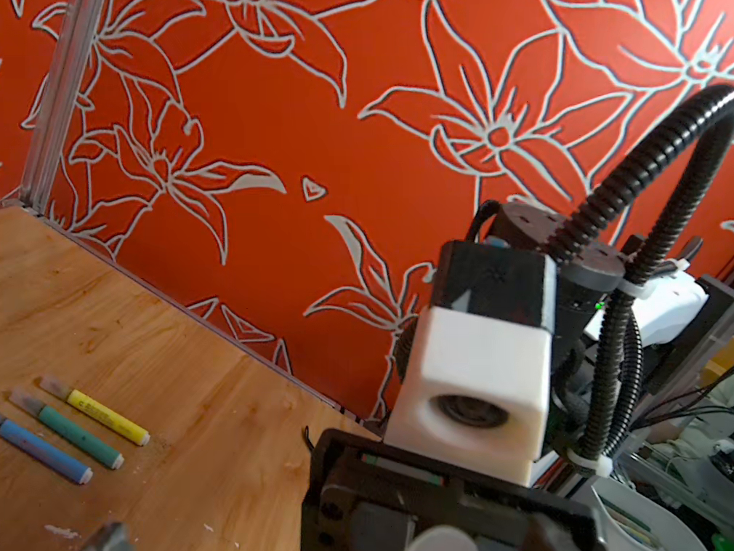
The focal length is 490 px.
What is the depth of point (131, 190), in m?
0.848
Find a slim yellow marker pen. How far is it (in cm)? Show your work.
Pixel: (66, 393)
Edges: (39, 377), (148, 441)
Apparent size = sqrt((148 - 39)**2 + (441 - 377)**2) = 126 px
Physical size ~ 14.1 cm
Depth = focal length * physical size / apparent size = 490 * 14.1 / 126 = 54.8 cm
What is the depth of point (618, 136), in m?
0.661
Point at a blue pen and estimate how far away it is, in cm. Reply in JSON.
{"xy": [66, 466], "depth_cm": 47.9}
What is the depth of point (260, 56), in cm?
73.5
